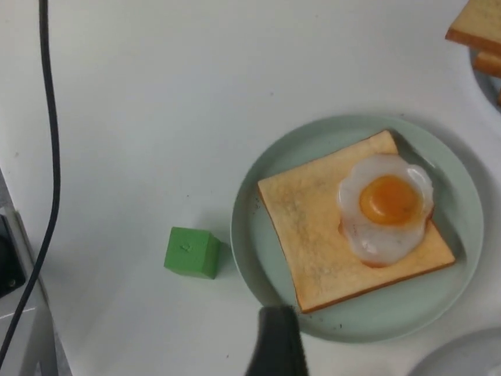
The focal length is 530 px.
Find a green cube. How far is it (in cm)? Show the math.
Location: (192, 252)
Edges: (166, 248), (220, 257)
Size in pixels = sqrt((220 - 166)^2 + (257 - 248)^2) = 55 px
Real size ≈ 4.8 cm
Distance from the camera = focal length * real size / size in pixels = 530 * 4.8 / 55 = 46.3 cm
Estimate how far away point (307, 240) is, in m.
0.414
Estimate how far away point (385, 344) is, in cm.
39.5
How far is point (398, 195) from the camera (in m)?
0.381
